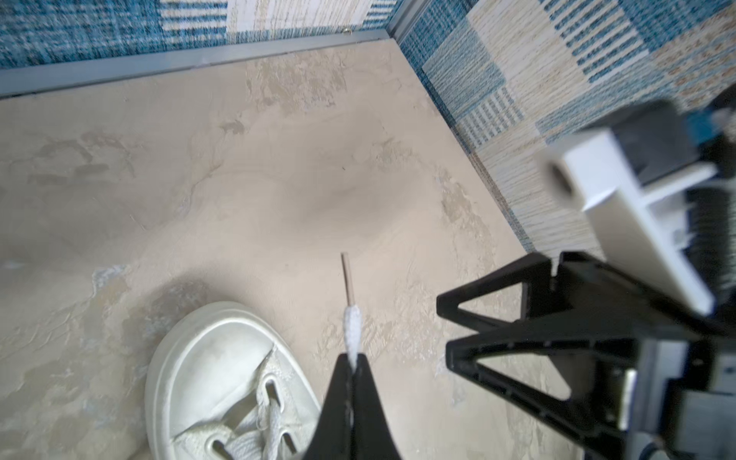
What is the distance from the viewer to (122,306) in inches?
7.34

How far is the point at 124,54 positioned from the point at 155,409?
30.5 centimetres

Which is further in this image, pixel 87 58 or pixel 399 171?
pixel 399 171

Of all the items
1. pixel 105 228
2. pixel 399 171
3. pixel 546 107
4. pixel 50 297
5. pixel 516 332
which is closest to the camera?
pixel 516 332

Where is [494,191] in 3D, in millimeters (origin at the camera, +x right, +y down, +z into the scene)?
(296, -60, 539)

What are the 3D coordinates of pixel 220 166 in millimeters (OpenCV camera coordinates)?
(-130, -51, 252)

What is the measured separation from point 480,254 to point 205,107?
42.5 centimetres

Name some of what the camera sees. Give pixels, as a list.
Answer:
- lace [353,331]

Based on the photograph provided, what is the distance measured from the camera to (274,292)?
242mm

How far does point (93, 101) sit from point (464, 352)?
329 millimetres

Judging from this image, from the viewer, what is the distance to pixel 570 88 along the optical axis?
0.401 metres

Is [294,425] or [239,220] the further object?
[239,220]

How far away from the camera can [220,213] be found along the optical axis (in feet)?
0.785

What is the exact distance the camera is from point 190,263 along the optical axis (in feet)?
0.708

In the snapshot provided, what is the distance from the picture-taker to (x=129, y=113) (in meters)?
0.226

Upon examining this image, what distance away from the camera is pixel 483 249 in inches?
16.90

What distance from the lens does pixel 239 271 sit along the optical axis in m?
0.233

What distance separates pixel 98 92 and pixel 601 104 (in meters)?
0.618
